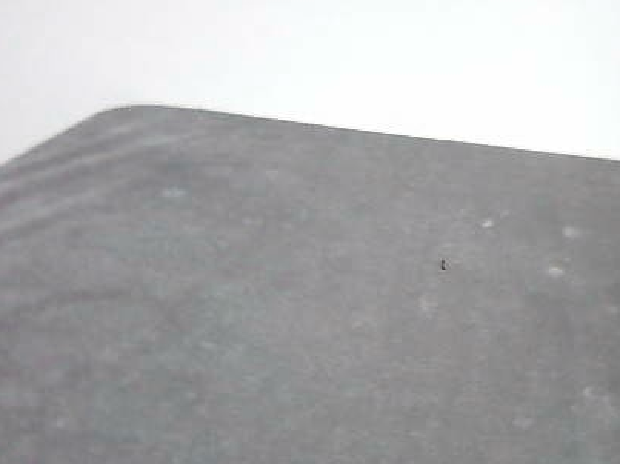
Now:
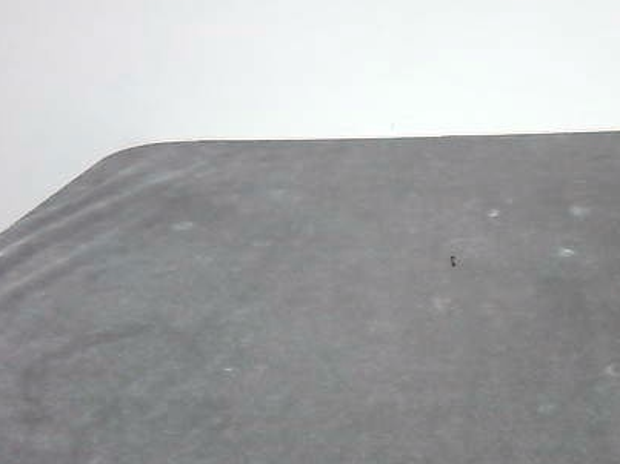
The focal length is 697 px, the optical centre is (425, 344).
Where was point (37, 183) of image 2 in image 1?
[23, 130]
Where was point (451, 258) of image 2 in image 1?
[441, 262]
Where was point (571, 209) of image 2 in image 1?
[563, 230]
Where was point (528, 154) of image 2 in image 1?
[525, 169]
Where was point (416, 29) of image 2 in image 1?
[430, 30]
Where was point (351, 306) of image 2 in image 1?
[337, 297]
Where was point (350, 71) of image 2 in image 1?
[359, 62]
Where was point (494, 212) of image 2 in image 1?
[488, 223]
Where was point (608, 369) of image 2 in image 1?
[586, 391]
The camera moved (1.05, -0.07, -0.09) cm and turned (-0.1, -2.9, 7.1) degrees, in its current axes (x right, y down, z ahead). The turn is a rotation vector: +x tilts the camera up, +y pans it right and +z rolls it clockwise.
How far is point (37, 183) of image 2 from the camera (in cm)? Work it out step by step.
In image 1: (23, 130)
Lens distortion: small
Corrected for the turn = (23, 130) rotated by (0.1, 2.9, -7.1) degrees = (46, 182)
Disparity in x = 46 - 37 = 9 px, too small to triangulate
Depth by eye ≈ 75.8 cm
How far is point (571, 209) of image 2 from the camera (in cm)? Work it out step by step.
In image 1: (563, 230)
Lens distortion: small
Corrected for the turn = (563, 230) rotated by (0.1, 2.9, -7.1) degrees = (585, 209)
Disparity in x = 585 - 571 = 14 px
Pixels from centre = 585 - 425 = 160 px
Depth = (focal length × move right - pixels from centre × move ahead) / disparity = (697 × 1.05 - 160 × (-0.09)) / 14 = (731.85 - (-14.4)) / 14 = 746.25 / 14 = 53.3 cm
